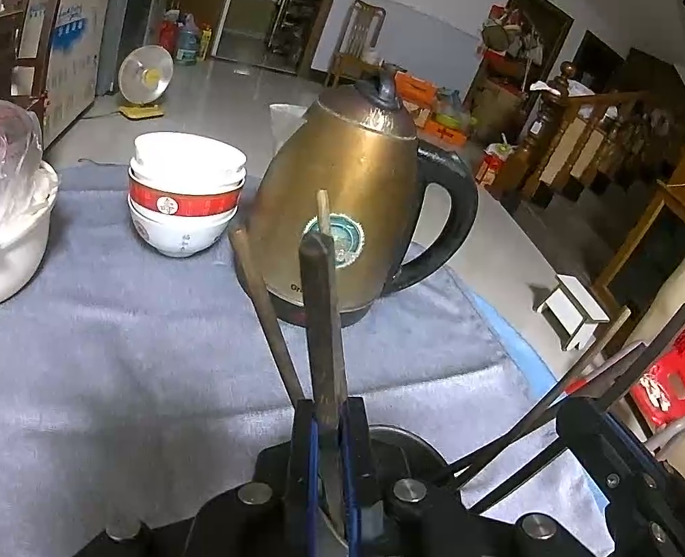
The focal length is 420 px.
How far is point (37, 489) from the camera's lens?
0.633 feet

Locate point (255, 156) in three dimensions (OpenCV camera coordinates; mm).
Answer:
(-461, -659, 2161)

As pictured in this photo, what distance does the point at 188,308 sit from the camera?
0.369 m

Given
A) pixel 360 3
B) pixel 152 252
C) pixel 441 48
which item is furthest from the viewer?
pixel 441 48

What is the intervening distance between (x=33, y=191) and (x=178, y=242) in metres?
0.150

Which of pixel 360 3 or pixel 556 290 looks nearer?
pixel 556 290

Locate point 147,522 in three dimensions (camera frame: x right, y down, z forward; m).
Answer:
(-0.122, 0.153, 0.212)

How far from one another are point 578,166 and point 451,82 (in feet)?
6.926

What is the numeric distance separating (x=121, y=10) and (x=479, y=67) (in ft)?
12.673

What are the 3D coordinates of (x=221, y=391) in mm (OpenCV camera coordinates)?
(-95, 88, 314)

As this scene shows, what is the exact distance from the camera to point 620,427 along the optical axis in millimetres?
127

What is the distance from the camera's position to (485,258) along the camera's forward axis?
2.138 metres

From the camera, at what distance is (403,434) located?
22.3 centimetres

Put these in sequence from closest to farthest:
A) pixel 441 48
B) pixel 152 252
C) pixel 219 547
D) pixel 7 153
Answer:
1. pixel 219 547
2. pixel 7 153
3. pixel 152 252
4. pixel 441 48

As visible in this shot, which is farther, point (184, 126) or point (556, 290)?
point (184, 126)

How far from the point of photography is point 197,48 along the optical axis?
340.3 cm

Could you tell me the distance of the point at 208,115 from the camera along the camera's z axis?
97.14 inches

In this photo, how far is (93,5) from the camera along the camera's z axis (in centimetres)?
149.3

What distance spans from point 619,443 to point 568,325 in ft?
6.128

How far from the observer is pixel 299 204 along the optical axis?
0.348 meters

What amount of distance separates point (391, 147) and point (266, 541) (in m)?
0.316

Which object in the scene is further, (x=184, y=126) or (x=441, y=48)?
(x=441, y=48)

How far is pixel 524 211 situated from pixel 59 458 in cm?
307.5
